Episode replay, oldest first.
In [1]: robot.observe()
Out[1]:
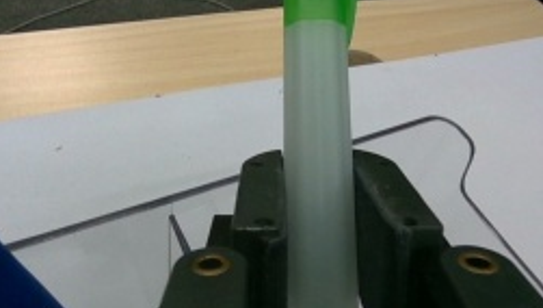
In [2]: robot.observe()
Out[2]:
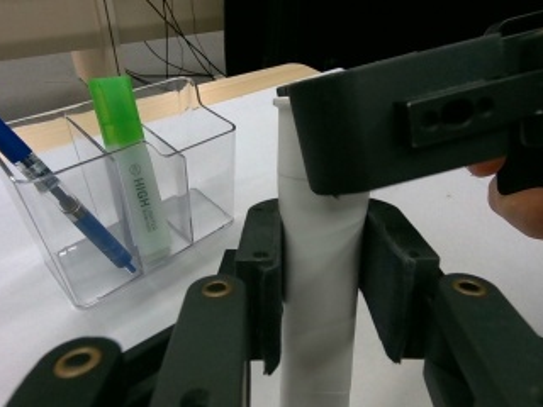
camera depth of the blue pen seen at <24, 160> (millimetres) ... 202
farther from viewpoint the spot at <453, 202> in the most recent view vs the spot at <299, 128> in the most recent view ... spot at <453, 202> in the most recent view
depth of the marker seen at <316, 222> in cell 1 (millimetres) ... 86
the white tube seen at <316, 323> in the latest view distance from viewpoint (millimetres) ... 86
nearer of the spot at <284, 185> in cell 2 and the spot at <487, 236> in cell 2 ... spot at <284, 185> in cell 2
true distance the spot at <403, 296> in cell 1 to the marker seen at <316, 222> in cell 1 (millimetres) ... 21
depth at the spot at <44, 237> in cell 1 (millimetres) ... 201
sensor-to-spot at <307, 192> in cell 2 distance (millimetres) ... 77
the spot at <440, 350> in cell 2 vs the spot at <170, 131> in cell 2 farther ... spot at <170, 131> in cell 2
